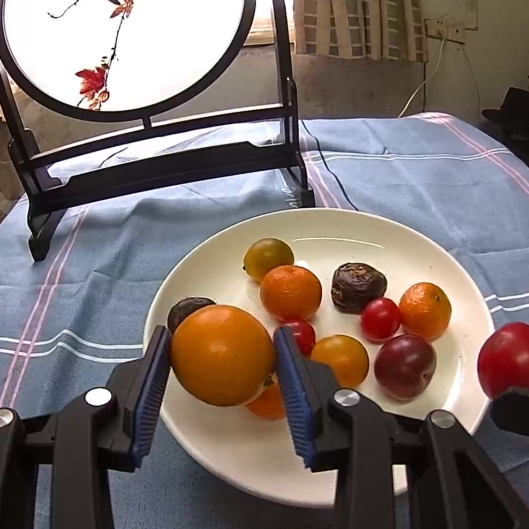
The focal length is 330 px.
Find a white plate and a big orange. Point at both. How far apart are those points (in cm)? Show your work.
White plate: pixel (462, 278), depth ≈ 21.2 cm
Big orange: pixel (222, 354), depth ≈ 10.3 cm
Difference across the image ≈ 19.4 cm
Depth difference = 21.2 − 10.3 = 10.9 cm
Straight-line distance = √(difference across the image² + depth difference²) = √(19.4² + 10.9²) = 22.3 cm
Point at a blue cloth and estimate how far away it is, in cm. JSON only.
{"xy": [0, 286], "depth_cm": 32.7}
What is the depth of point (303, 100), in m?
0.993
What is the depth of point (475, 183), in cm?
36.6
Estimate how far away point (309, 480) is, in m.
0.143
